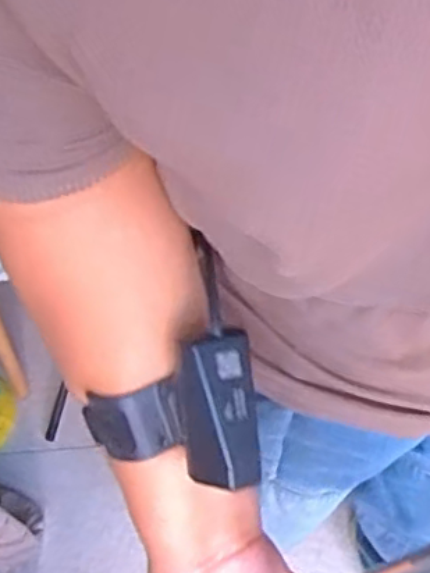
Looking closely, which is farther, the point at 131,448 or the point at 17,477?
the point at 17,477

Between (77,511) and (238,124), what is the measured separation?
1.078 meters

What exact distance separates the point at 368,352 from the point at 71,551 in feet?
2.965

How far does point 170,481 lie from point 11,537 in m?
0.727

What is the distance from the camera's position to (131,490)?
1.294ft

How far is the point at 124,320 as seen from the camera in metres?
0.358

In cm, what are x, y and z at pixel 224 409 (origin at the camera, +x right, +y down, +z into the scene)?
(0.4, 5.4, 34.4)

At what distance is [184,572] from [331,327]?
14.5cm

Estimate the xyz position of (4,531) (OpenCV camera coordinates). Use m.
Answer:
(-0.273, 0.319, 0.998)

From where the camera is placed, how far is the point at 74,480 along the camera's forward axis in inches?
48.65

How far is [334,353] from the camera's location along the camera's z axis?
40.8 cm

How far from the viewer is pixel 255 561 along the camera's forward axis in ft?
1.323

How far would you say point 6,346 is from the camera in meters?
1.314

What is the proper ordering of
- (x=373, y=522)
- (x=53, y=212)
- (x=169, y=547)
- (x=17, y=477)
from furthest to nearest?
(x=17, y=477) > (x=373, y=522) > (x=169, y=547) > (x=53, y=212)

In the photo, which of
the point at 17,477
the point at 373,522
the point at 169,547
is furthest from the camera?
the point at 17,477

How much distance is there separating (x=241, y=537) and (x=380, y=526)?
1.425 feet

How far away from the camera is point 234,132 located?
22.8 cm

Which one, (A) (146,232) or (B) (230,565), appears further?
(B) (230,565)

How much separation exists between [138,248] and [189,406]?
0.248 ft

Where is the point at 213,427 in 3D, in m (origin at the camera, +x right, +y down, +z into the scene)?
(-0.001, 0.063, 0.344)

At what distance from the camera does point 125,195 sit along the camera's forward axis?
352 millimetres

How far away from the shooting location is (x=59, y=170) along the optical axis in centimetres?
31.6

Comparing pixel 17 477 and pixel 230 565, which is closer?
pixel 230 565
